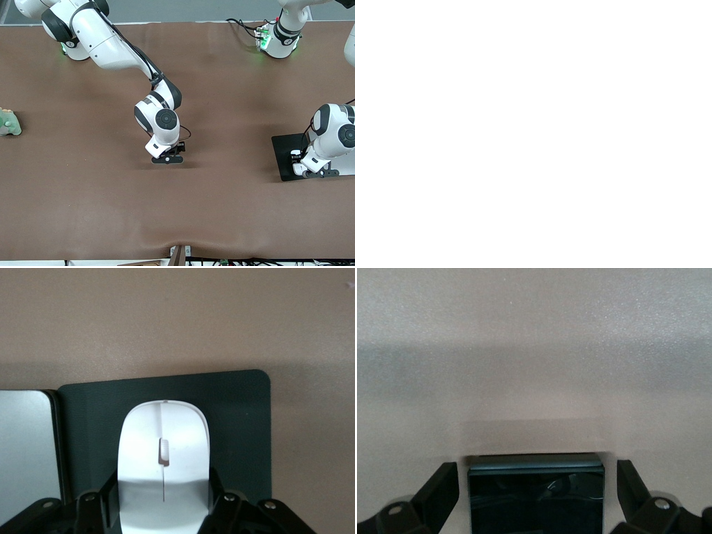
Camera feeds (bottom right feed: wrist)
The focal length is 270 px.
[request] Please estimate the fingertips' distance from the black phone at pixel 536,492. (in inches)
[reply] Approx. 1.0in
